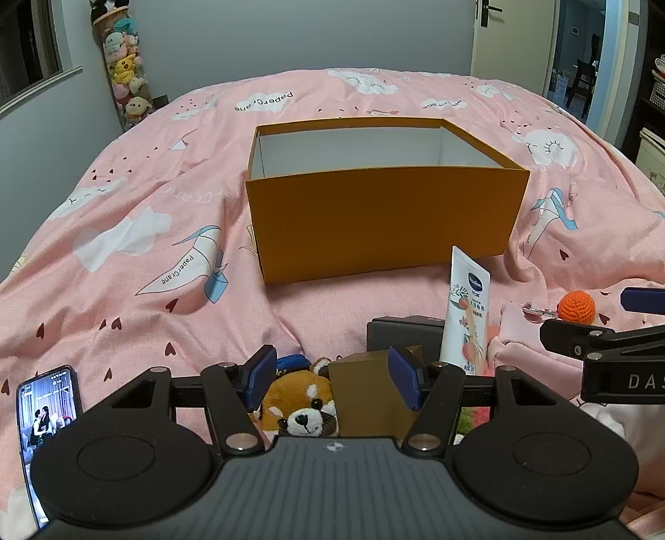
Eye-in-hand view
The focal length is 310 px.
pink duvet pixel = (124, 258)
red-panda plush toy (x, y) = (301, 405)
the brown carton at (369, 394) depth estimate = 0.21 m
